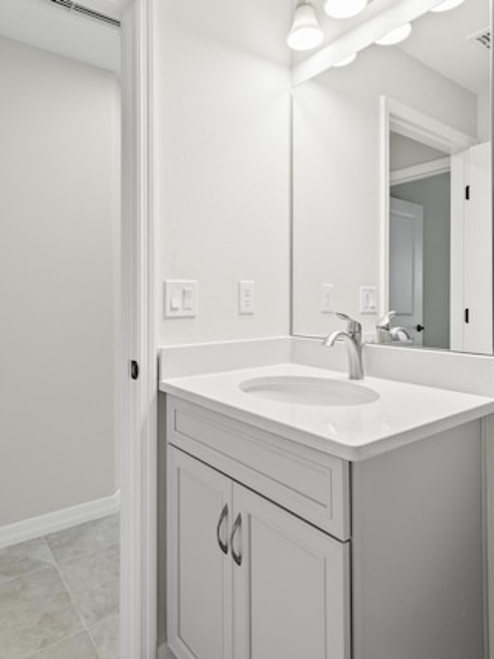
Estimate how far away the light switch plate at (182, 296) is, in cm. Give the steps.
Edges: (179, 279), (179, 318)
Actual span ≈ 11.9 cm
Span in the image = 318 - 279 = 39 px
Focal length ≈ 450 px
Depth = focal length · actual span / span in the image = 450 · 11.9 / 39 = 137.3 cm
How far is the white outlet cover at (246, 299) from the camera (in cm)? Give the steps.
Edges: (246, 280), (246, 314)
Actual span ≈ 11.8 cm
Span in the image = 314 - 280 = 34 px
Depth = focal length · actual span / span in the image = 450 · 11.8 / 34 = 156.2 cm
